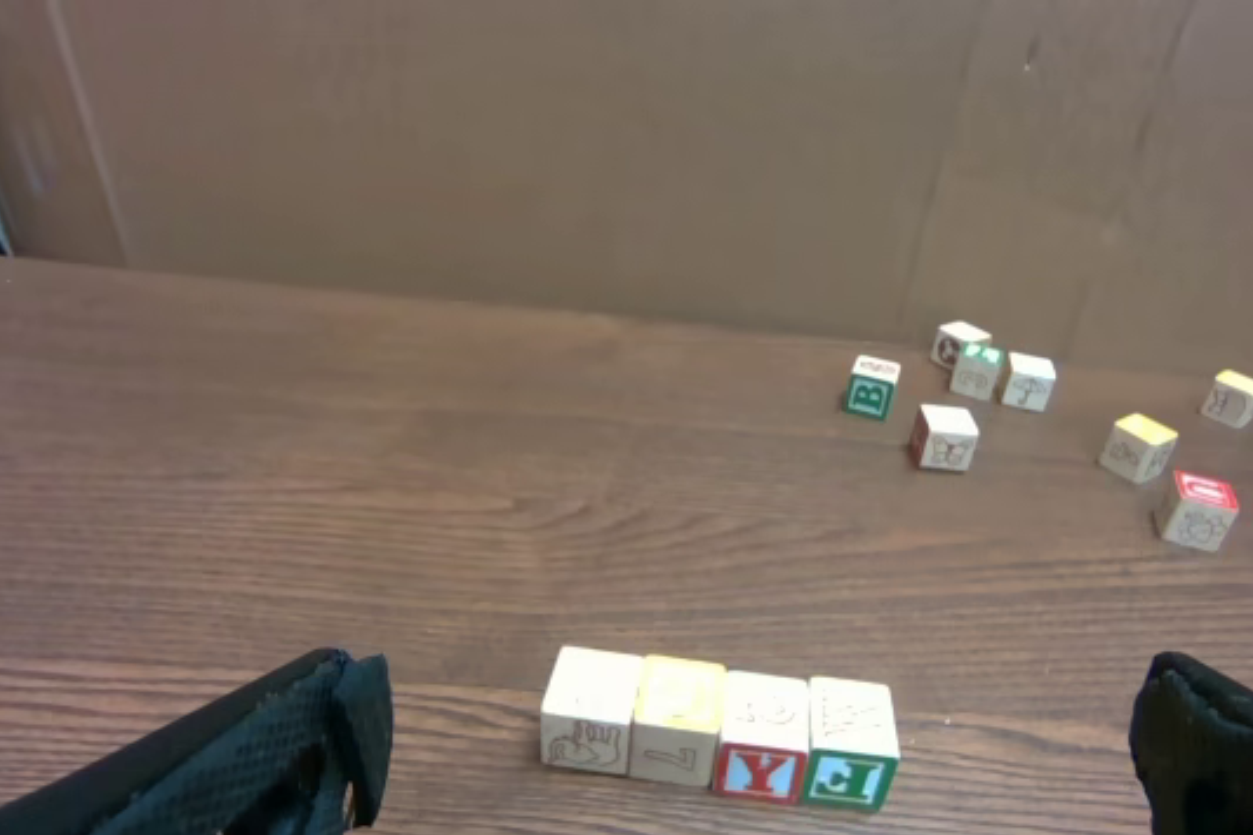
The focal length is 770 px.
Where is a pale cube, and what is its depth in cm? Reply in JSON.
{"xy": [1138, 445], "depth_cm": 47.4}
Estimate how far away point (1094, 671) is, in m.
0.337
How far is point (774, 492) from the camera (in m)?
0.429
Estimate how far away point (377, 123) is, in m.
0.566
